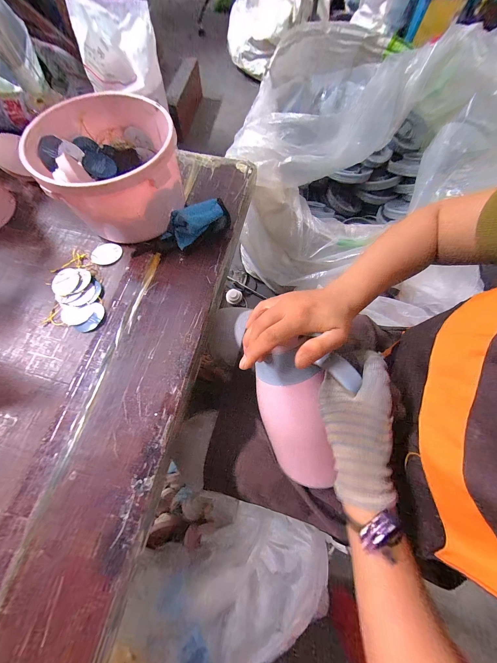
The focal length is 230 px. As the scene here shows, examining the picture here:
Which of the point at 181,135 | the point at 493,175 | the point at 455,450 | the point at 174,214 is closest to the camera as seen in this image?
the point at 455,450

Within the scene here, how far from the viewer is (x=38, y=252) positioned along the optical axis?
1.405 ft

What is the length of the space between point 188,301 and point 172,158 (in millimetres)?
224

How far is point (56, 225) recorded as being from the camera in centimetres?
44.3

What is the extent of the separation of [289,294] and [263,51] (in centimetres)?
242.0

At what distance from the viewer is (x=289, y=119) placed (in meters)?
0.49

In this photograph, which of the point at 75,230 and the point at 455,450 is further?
the point at 75,230

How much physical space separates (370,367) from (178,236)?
0.38 meters

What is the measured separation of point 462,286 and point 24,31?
235.0 cm

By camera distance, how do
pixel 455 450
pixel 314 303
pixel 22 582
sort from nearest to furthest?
pixel 455 450 → pixel 314 303 → pixel 22 582

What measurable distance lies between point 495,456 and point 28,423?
515 millimetres

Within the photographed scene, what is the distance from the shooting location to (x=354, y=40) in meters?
0.66

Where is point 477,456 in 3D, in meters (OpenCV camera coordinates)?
(0.163, 0.088, 0.162)

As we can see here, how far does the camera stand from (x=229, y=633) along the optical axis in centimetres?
55.9

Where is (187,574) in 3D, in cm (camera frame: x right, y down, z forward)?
(-14.3, 56.8, 54.8)

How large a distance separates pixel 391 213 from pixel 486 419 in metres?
0.71

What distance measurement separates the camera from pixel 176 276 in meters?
0.41

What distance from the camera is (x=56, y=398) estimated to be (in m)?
0.34

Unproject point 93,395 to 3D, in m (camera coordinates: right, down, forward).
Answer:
(-0.230, 0.093, 0.341)

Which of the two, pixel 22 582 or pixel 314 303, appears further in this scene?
pixel 22 582

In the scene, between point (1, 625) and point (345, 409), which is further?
point (1, 625)

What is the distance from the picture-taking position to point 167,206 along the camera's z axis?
402 millimetres

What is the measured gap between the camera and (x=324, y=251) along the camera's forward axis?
61.3 centimetres
